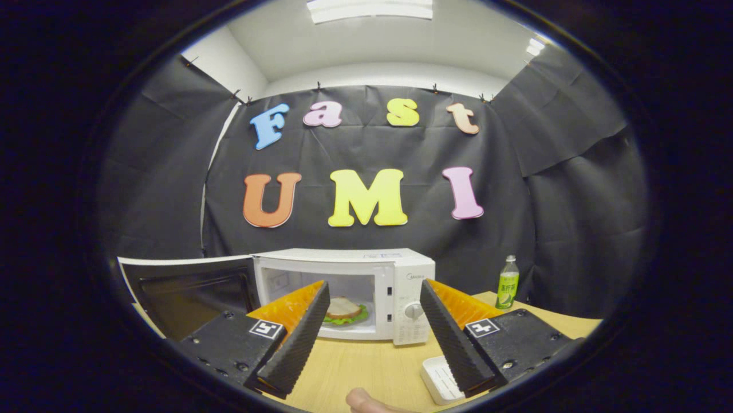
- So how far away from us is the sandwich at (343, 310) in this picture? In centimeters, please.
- approx. 40.9 centimeters
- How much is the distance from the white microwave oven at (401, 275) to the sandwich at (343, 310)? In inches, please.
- approx. 8.4 inches
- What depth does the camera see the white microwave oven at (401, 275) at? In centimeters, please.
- approx. 33.4 centimeters
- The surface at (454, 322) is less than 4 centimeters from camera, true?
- no
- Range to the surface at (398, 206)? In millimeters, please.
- approx. 814 millimeters
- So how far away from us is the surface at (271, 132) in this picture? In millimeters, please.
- approx. 849 millimeters
